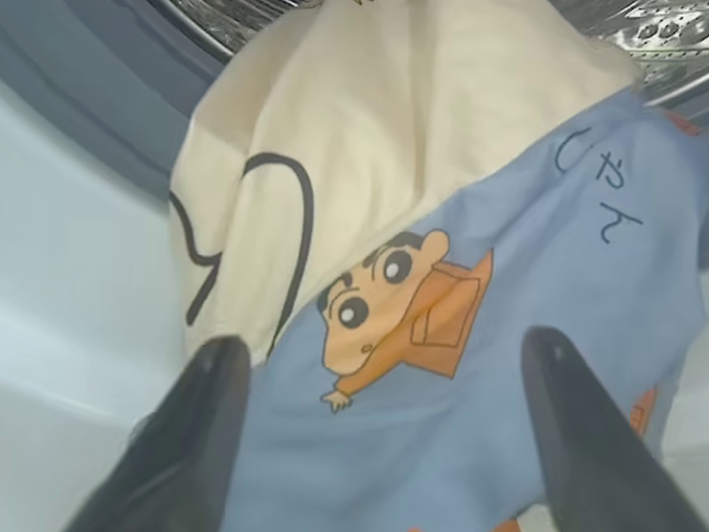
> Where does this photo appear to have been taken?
It looks like the opening of a front-loading washing machine or dryer.
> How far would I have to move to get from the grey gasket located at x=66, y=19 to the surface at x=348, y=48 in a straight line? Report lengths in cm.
about 7.5 cm
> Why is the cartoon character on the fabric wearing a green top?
It isn't green; the top is orange.
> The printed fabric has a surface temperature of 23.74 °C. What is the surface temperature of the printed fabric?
The printed fabric's surface temperature is 23.74 °C.
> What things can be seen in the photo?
There is a blue and cream cloth with a cartoon print, a shiny metal drum, a grey rim, a white surface and two dark gripper fingers.
